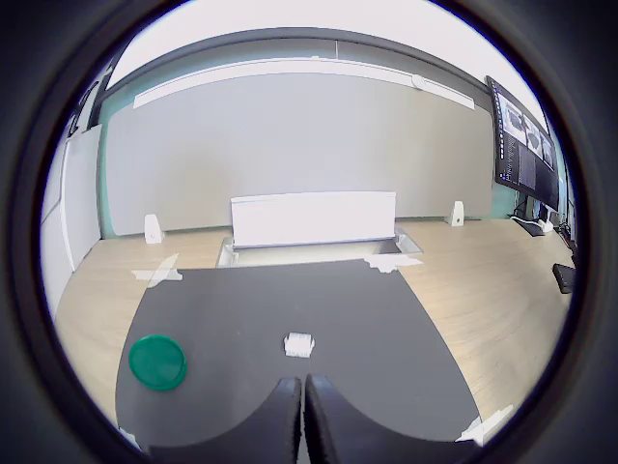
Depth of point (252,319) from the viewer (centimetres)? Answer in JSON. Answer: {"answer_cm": 30.4}
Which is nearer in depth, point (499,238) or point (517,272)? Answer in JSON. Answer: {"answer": "point (517,272)"}
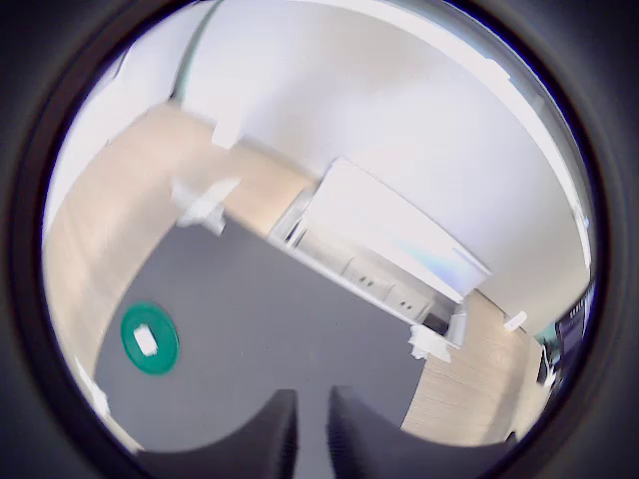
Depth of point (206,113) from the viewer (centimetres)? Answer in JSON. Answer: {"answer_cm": 41.6}
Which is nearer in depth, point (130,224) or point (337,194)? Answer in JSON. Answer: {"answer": "point (130,224)"}
